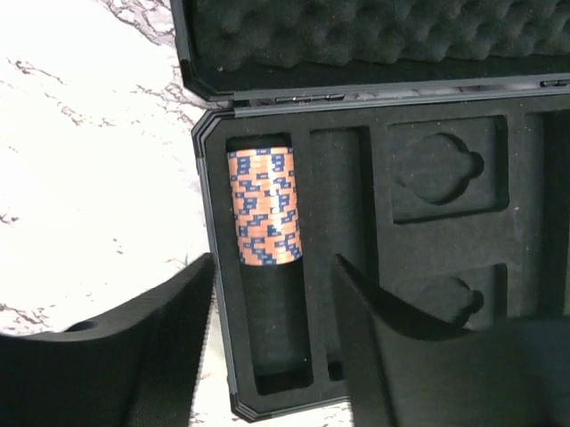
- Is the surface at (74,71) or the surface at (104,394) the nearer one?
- The surface at (104,394).
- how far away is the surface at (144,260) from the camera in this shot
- 0.262 m.
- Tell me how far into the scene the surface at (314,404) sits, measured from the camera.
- 0.244 m.
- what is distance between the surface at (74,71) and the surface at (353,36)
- 0.182 m.
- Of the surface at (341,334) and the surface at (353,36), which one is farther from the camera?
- The surface at (353,36).
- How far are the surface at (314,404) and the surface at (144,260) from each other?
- 0.162 m.
